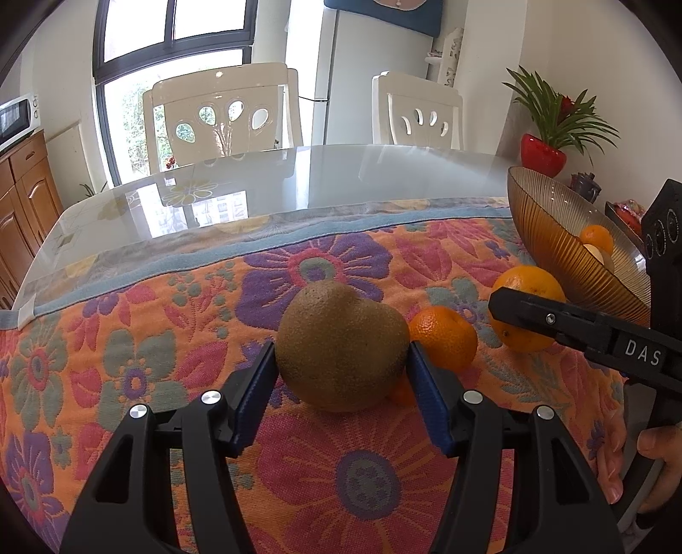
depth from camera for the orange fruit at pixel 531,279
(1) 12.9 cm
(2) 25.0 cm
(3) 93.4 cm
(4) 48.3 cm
(1) 12.9 cm
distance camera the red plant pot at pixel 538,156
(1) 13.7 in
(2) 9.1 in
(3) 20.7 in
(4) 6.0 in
(3) 20.7 in
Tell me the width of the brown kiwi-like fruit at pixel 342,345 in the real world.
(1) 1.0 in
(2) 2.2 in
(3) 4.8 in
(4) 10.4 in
(2) 2.2 in
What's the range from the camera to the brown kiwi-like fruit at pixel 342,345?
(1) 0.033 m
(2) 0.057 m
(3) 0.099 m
(3) 0.099 m
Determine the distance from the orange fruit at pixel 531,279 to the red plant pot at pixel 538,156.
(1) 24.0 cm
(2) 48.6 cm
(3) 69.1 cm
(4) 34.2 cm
(3) 69.1 cm
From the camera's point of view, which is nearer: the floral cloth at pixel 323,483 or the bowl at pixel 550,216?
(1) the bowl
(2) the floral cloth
(2) the floral cloth
